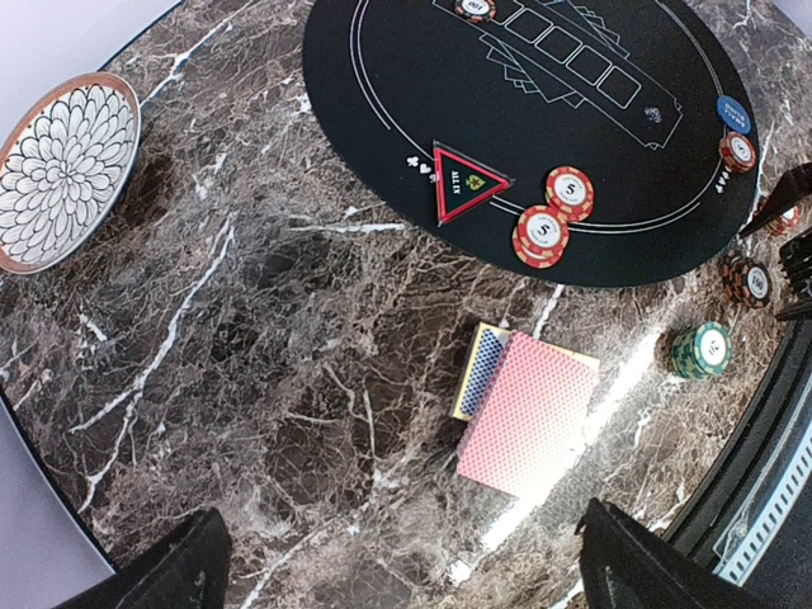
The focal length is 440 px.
Q: how far are the fingertips from the red-rimmed triangle marker? Use cm. Number only.
27.2
